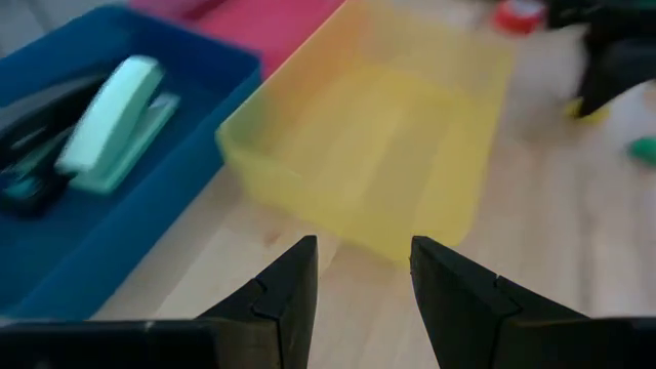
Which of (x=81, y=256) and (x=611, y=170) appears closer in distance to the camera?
(x=81, y=256)

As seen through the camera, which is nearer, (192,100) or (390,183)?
(390,183)

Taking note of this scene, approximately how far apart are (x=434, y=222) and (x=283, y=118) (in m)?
0.17

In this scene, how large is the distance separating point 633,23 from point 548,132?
4.45 inches

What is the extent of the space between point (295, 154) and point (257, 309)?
26.1 centimetres

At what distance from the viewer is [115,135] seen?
265 millimetres

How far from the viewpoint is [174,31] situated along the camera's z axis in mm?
312

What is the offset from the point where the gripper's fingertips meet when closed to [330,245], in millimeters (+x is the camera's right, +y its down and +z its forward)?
(-10, 27, 155)

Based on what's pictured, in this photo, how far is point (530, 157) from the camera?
0.34 metres

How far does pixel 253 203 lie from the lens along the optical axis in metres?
0.28

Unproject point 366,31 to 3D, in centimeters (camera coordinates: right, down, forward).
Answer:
(4.1, -17.9, 37.7)

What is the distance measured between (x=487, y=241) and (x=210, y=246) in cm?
22.5

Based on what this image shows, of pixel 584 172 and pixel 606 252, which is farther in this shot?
pixel 584 172

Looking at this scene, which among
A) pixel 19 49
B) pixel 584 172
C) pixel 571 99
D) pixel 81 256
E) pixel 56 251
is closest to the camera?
pixel 81 256

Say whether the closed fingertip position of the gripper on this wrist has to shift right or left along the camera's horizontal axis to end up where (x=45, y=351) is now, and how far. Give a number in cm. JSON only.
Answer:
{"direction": "left", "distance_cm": 4.1}

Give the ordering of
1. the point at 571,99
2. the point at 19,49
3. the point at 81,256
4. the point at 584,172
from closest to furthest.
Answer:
1. the point at 81,256
2. the point at 19,49
3. the point at 584,172
4. the point at 571,99

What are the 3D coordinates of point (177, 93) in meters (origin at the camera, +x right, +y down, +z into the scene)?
(-0.162, -0.100, 0.349)

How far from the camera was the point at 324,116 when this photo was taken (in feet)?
1.14

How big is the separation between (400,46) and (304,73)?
0.408 ft

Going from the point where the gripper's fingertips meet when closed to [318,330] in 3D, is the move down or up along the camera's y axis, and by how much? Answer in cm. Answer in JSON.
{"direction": "down", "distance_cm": 7.9}

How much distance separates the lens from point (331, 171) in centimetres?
30.6

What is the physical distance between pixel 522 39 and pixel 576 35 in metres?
0.09

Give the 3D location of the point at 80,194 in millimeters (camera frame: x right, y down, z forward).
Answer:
(-209, 5, 274)

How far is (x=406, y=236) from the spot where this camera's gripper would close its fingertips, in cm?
11.4

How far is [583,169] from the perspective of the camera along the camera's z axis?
331mm

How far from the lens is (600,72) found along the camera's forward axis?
278 mm

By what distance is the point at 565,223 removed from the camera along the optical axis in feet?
0.96
